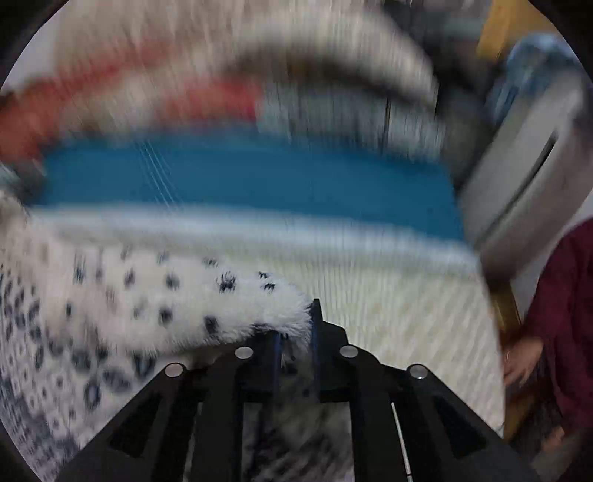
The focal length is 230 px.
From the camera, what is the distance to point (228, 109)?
13.73 inches

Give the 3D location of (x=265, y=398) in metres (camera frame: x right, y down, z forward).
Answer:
(-0.011, 0.048, 0.063)

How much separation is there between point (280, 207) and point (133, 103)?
480mm

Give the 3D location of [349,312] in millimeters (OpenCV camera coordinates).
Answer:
(43, 52, 186)

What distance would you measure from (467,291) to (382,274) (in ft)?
0.378

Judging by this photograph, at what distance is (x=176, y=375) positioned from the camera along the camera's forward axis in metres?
0.061

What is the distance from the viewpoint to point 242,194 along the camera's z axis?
0.262 meters

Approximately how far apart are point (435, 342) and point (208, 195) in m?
0.292

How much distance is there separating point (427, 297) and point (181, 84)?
565 mm

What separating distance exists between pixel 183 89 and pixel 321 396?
0.531 meters

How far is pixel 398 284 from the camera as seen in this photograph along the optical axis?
20.9 cm

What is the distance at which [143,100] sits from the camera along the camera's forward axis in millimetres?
343

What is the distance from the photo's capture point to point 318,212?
256 millimetres

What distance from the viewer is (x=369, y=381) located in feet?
0.201

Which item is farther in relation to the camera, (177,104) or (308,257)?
(177,104)

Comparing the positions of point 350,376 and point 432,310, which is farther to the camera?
point 432,310

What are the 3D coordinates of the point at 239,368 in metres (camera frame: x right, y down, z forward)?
(-0.020, 0.040, 0.069)

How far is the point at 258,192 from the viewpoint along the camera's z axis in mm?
267

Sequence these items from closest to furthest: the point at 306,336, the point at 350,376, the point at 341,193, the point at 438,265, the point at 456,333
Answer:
1. the point at 350,376
2. the point at 306,336
3. the point at 456,333
4. the point at 438,265
5. the point at 341,193

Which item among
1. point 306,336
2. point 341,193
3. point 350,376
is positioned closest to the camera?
point 350,376

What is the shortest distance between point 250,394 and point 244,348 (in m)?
0.020

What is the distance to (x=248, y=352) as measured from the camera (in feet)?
0.256
